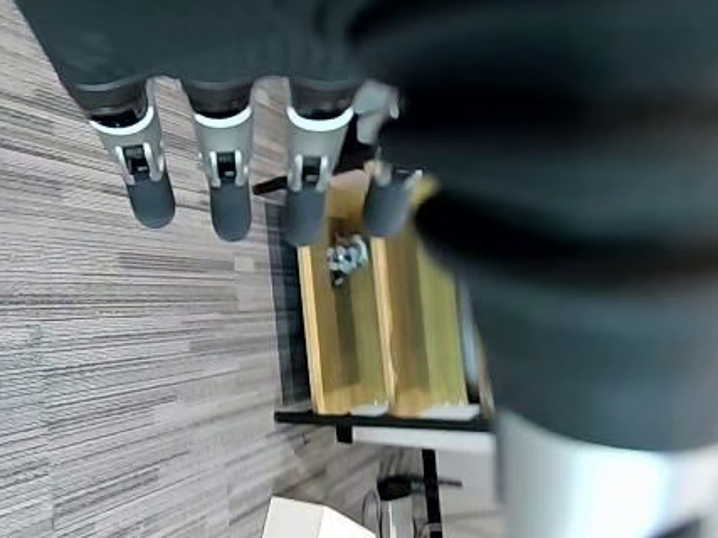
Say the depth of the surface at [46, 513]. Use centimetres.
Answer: Around 66.9 cm.
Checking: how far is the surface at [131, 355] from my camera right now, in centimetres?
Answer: That's 82.7 cm.
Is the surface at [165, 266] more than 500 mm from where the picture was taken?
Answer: yes
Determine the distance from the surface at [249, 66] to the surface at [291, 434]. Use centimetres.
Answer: About 120.0 cm apart.
